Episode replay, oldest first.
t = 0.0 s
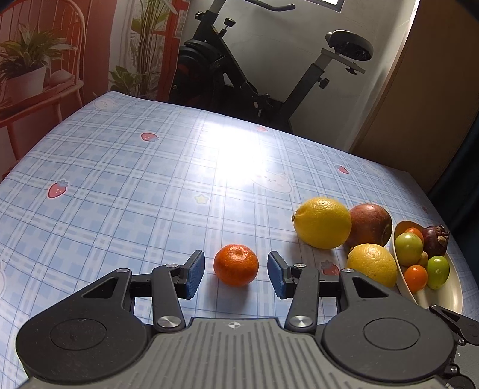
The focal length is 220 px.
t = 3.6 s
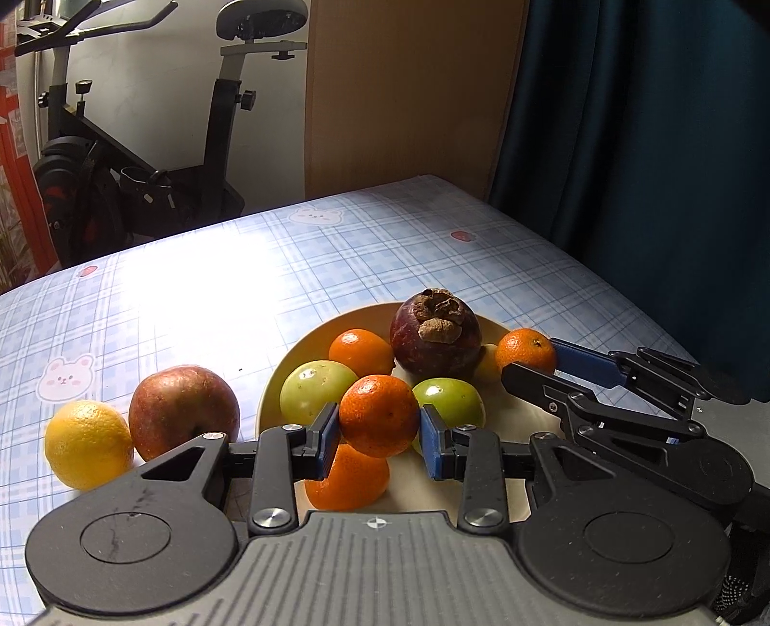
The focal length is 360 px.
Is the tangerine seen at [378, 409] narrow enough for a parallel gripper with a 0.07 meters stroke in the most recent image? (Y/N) Y
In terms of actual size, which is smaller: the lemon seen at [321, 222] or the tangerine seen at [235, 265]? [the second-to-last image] the tangerine
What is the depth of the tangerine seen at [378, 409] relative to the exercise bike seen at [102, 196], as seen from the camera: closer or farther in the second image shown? closer
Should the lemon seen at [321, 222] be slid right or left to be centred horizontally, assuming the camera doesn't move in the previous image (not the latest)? left
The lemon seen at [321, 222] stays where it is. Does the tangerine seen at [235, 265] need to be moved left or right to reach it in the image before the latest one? right
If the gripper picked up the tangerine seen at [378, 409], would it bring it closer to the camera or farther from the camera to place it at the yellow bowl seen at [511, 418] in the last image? farther
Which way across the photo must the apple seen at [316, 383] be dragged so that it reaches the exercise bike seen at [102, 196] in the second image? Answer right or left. left
